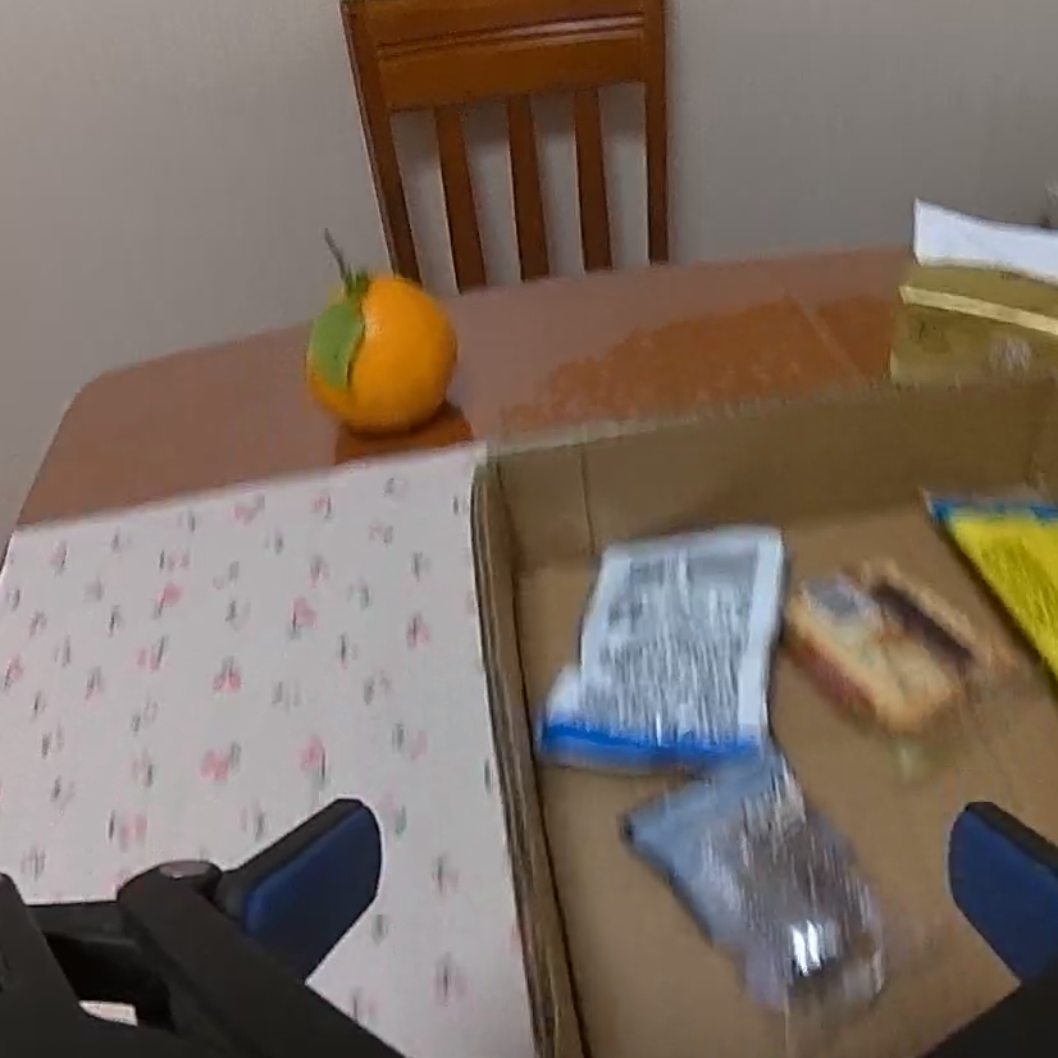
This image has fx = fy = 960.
In a copy of this image mirrored left-to-right, is the silvery grey packet at (767, 880) to the right or left of the gold tissue pack at (1017, 323)?
Right.
To wedge a folded napkin into the gap between the gold tissue pack at (1017, 323) and the silvery grey packet at (767, 880), which side of the gold tissue pack at (1017, 323) should it go against, from the camera's view: right or left?
Left.
Does a band rising from the image's bottom edge touch the gold tissue pack at (1017, 323) before it touches the brown biscuit pack at (889, 650)?
No.
